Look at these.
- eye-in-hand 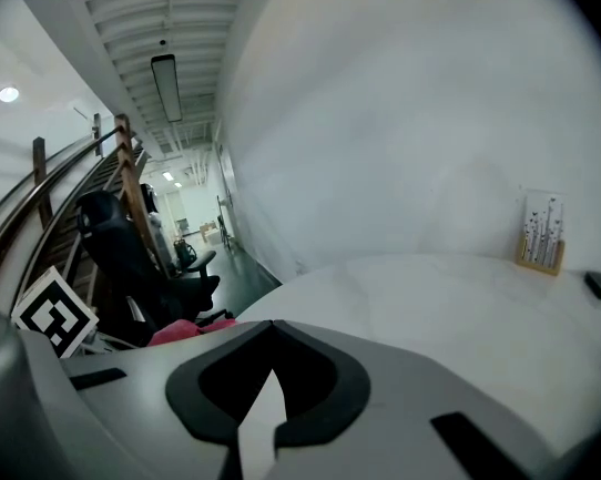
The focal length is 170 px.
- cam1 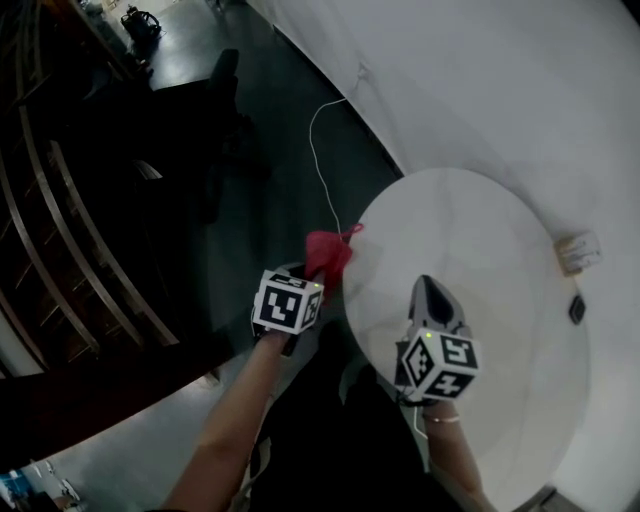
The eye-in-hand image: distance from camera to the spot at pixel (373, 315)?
Around 222 millimeters.
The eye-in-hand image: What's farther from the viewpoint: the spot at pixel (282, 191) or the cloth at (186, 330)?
The spot at pixel (282, 191).
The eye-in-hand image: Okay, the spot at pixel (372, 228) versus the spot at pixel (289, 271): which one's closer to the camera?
The spot at pixel (372, 228).
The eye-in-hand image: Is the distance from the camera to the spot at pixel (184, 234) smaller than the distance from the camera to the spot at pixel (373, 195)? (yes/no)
No.
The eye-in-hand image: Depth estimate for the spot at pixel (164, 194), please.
Around 2895 millimeters.
